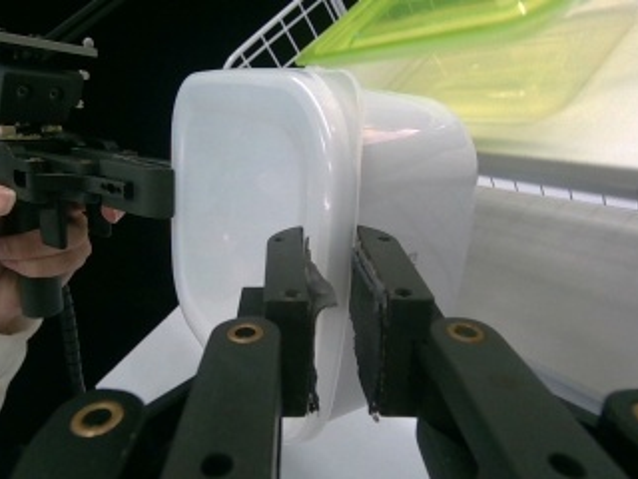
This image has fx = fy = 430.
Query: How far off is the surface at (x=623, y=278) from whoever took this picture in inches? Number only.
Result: 12.7
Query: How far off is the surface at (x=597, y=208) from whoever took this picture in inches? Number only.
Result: 14.7
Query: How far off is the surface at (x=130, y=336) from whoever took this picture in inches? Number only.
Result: 47.9
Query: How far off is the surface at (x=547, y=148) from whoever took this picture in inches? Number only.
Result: 6.9
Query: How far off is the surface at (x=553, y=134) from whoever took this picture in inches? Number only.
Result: 7.1
